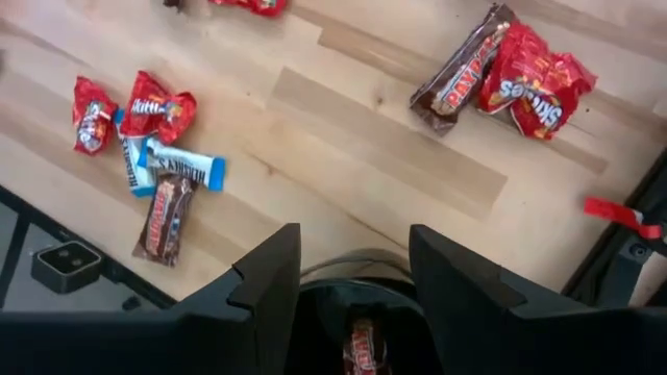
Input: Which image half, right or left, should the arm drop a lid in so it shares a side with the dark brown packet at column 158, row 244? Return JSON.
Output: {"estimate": "left"}
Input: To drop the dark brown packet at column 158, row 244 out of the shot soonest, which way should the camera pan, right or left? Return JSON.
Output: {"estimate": "right"}
